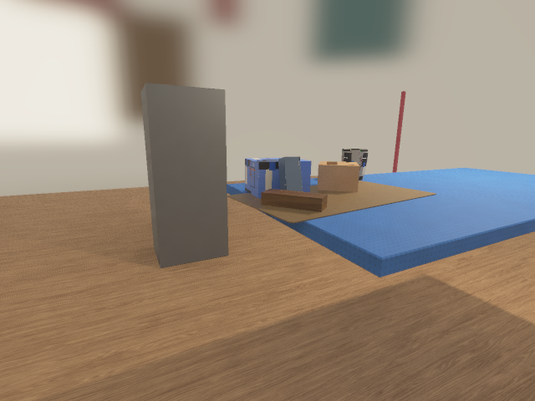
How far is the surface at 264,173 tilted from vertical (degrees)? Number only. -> 0
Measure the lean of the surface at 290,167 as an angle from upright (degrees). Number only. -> 15
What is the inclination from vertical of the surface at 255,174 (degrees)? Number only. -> 0
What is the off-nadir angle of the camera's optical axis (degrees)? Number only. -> 77
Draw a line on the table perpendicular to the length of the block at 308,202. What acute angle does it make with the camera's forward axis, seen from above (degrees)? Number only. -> 24
